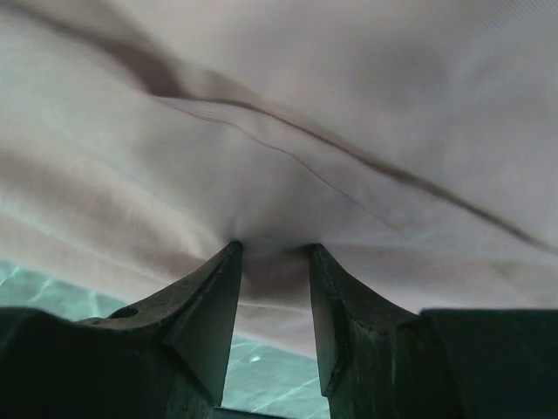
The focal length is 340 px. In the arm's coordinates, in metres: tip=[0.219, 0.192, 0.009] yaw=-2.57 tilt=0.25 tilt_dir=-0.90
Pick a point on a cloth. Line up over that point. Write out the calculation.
Cloth: pixel (382, 131)
Spot straight below the gripper: (273, 250)
Gap right in the picture ≈ 0.039 m
Gap up in the picture ≈ 0.055 m
Picture right, in the arm's axes = (cos(yaw), sin(yaw)) = (cos(-2.57), sin(-2.57)) = (-0.841, -0.541)
Picture up, in the arm's axes = (-sin(yaw), cos(yaw)) = (0.541, -0.841)
Move = gap right * picture right + gap up * picture up = 0.039 * (-0.841, -0.541) + 0.055 * (0.541, -0.841) = (-0.003, -0.067) m
New position = tip + move = (0.219, 0.192) + (-0.003, -0.067) = (0.216, 0.125) m
Length of the move = sqrt((-0.003)^2 + (-0.067)^2) = 0.067 m
Lined up before moving (within 0.02 m)? 0.067 >= 0.02, so no
